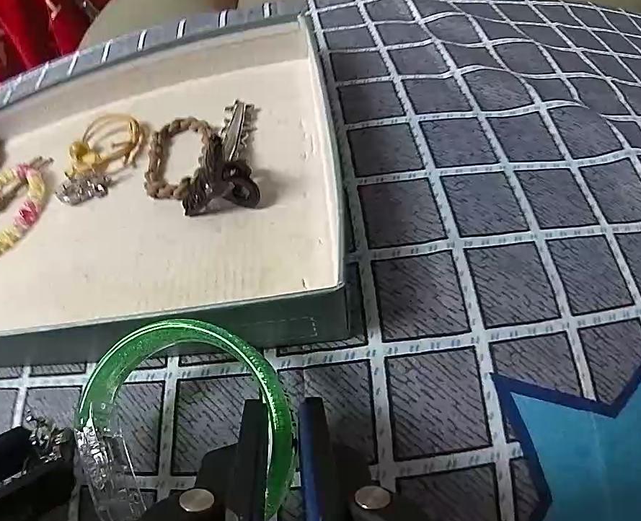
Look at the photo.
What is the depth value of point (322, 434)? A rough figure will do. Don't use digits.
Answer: Ten centimetres.
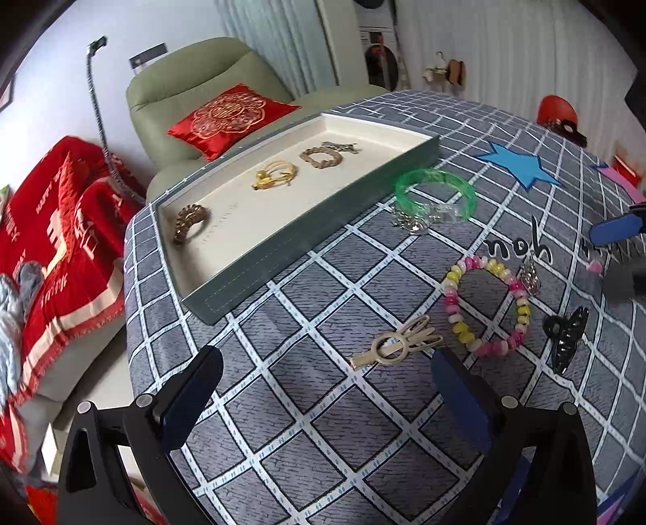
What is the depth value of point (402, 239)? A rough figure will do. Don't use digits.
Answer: Eighteen centimetres.
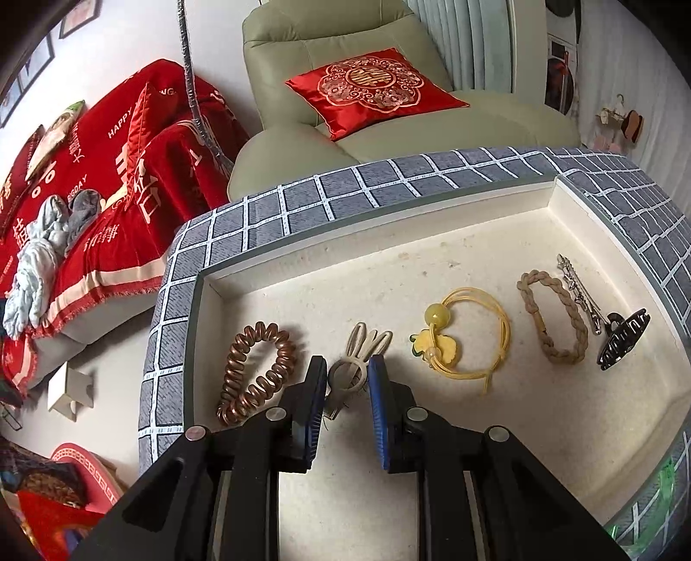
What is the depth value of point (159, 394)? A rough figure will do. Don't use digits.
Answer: Fourteen centimetres.
